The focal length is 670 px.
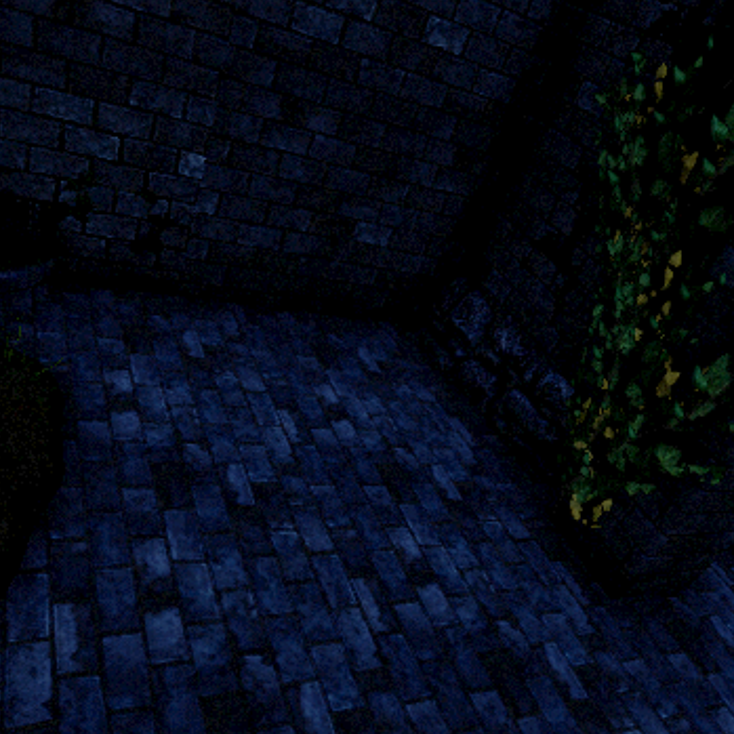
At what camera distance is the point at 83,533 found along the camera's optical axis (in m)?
3.26

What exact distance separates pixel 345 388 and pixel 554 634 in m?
2.39

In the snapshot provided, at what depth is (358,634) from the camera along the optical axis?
331cm

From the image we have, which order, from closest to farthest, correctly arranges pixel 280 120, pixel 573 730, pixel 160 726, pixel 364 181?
1. pixel 160 726
2. pixel 573 730
3. pixel 280 120
4. pixel 364 181

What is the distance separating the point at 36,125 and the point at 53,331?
131 centimetres

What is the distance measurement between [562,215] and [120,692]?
4.46 meters

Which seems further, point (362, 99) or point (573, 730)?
point (362, 99)

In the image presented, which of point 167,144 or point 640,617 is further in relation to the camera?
point 167,144

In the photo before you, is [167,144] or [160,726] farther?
[167,144]

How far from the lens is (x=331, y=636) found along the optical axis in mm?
3239

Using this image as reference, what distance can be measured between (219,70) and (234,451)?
101 inches

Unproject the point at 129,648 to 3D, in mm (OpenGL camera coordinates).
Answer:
(-1047, -1247, -2818)

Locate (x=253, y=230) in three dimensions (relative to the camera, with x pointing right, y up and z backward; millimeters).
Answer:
(-910, 1047, -5484)

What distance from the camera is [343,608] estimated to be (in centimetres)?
341

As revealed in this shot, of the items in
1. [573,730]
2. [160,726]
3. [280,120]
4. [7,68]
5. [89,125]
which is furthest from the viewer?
[280,120]

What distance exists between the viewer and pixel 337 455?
4.51 meters

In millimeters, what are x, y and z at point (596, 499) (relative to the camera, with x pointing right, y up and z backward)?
(1511, -900, -4403)

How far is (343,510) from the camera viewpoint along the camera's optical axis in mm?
4067

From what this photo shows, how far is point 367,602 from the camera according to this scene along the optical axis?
3503 millimetres

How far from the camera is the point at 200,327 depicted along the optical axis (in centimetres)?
529

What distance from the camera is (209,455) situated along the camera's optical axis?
4065 millimetres

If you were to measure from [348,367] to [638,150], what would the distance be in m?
2.57

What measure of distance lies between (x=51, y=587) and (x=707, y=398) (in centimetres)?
349
